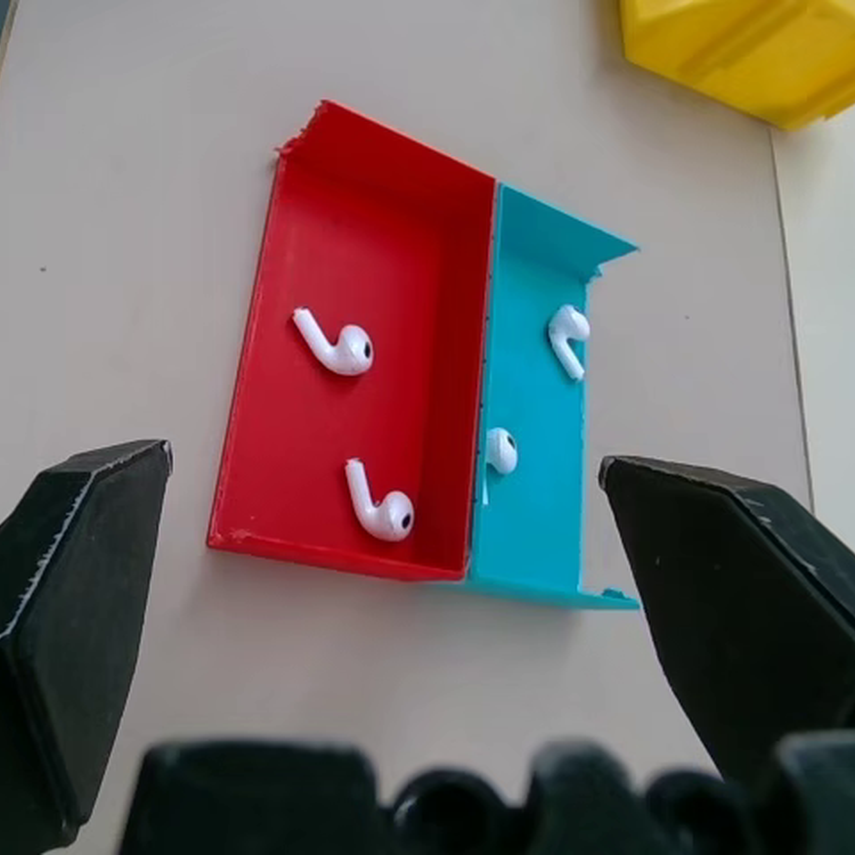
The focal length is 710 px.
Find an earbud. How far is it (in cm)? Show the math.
Pixel: (389, 521)
Edges: (347, 484), (408, 530)
Size in the image = √((408 − 347)² + (530 − 484)²) = 76 px
True size ≈ 2.6 cm
Depth = focal length × true size / size in the image = 710 × 2.6 / 76 = 24.3 cm
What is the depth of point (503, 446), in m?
0.253
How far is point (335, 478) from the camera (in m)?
0.235
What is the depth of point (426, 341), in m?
0.264
